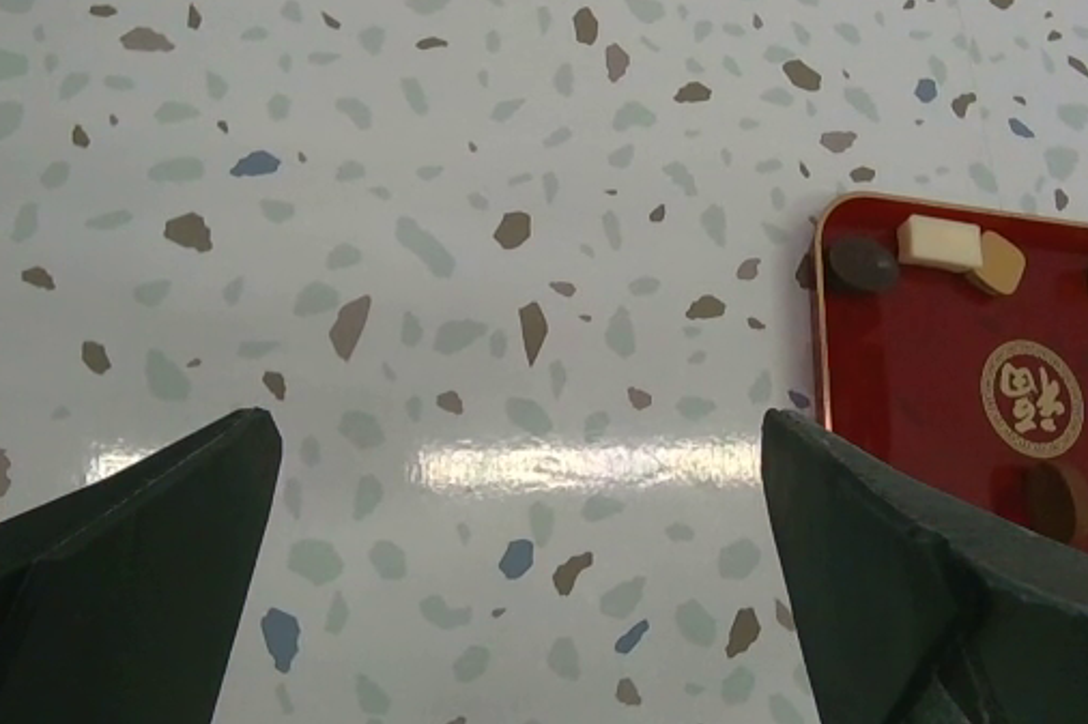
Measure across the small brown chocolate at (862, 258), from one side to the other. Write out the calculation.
Physical span ≈ 2.6 cm
Edge pixels: (862, 237), (862, 293)
Span in the image = 293 − 237 = 56 px
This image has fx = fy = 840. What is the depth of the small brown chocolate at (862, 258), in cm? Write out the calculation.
Distance from the camera = focal length × physical span / span in the image = 840 × 2.6 / 56 = 39.0 cm
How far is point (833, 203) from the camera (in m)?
0.38
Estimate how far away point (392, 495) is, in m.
0.32
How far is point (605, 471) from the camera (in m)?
0.34
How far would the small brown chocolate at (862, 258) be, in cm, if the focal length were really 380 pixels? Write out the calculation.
Distance from the camera = focal length × physical span / span in the image = 380 × 2.6 / 56 = 17.6 cm
